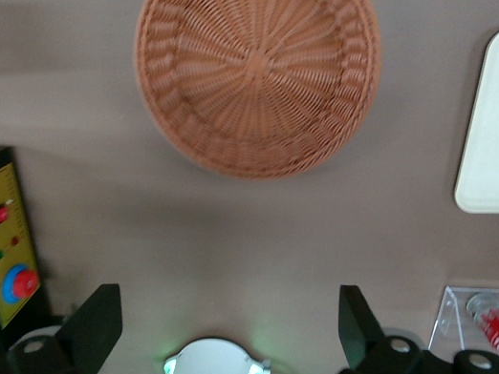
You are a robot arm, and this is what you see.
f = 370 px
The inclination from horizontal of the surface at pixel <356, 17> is 62 degrees.
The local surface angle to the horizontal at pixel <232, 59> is 3 degrees.
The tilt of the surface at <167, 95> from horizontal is 57 degrees.
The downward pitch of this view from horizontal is 64 degrees.
